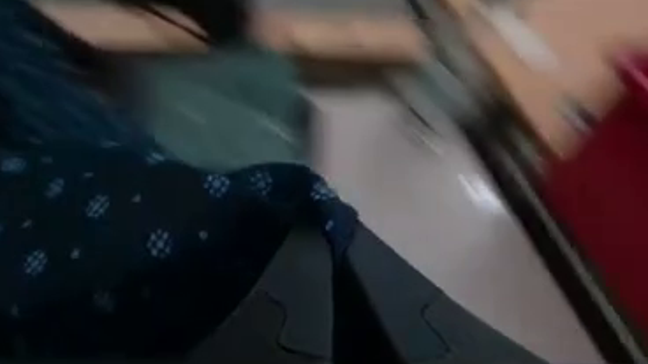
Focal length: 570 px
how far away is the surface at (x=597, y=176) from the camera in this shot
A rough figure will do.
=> 72 centimeters.
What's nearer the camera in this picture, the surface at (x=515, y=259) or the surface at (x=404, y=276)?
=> The surface at (x=404, y=276).
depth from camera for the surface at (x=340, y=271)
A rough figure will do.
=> 9 centimeters.
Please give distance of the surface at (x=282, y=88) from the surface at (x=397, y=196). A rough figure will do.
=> 21 centimeters.
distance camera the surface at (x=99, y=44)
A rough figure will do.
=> 78 centimeters.
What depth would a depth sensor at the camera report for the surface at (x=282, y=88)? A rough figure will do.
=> 70 centimeters.
